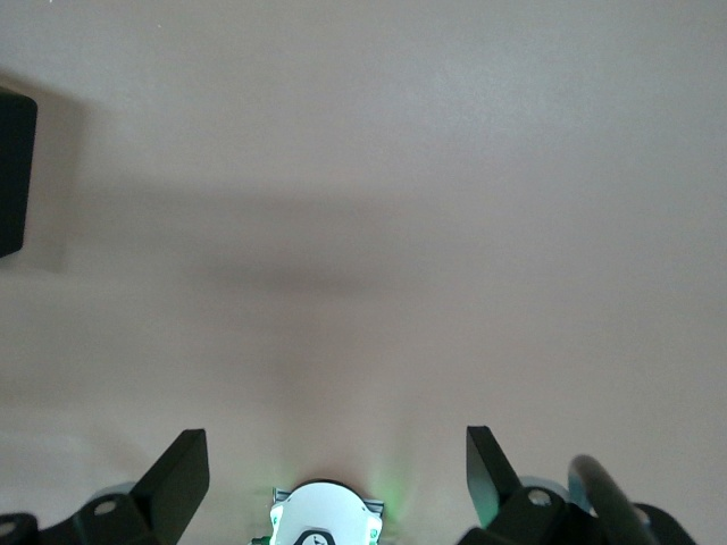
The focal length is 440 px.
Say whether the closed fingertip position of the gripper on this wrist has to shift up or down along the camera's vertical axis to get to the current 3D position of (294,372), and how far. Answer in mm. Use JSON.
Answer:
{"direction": "down", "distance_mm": 91}

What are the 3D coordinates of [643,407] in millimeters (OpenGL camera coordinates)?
(405, -194, -636)

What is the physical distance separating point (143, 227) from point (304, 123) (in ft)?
0.916

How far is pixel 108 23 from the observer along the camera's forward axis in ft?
1.810

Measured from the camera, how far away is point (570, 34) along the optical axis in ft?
1.671

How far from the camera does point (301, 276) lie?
2.057 ft

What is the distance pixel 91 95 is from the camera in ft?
1.903

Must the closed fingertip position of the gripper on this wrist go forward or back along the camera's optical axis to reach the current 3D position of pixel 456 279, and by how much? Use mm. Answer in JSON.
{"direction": "forward", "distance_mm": 444}

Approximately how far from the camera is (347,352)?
0.655 metres

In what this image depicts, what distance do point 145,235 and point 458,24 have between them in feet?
1.650

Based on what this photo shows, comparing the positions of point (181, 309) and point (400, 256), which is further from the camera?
point (181, 309)

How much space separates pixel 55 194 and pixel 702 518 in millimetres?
1092

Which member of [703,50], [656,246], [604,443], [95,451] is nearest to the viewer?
[703,50]

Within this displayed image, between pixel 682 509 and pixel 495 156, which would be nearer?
pixel 495 156

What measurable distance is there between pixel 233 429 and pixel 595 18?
760 mm

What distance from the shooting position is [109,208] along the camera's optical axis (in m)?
0.624

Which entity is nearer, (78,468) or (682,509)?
(682,509)

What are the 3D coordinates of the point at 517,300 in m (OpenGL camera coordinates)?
(0.209, -0.036, -0.608)

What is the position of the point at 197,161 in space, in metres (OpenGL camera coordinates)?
(-0.229, 0.152, -0.593)

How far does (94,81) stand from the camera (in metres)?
0.574

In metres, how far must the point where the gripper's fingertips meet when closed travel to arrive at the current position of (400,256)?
0.453

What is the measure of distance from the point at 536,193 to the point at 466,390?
29.9cm

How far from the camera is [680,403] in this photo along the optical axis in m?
0.630

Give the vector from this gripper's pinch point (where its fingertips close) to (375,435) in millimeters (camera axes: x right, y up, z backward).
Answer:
(25, -195, -529)

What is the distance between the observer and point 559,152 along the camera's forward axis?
0.548 metres

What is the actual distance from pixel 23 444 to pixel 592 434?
949 millimetres

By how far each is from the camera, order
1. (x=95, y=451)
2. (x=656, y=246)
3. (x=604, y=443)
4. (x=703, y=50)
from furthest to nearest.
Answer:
(x=95, y=451), (x=604, y=443), (x=656, y=246), (x=703, y=50)
